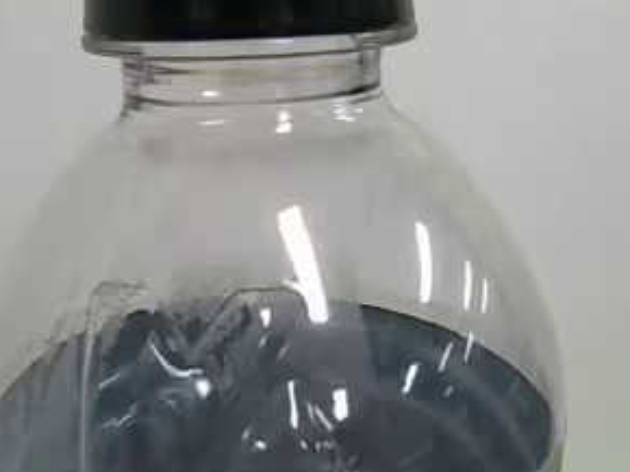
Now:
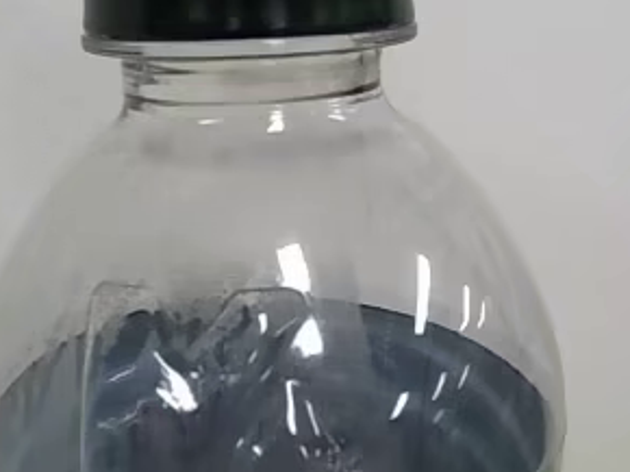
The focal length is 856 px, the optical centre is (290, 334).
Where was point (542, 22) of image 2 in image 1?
[436, 95]
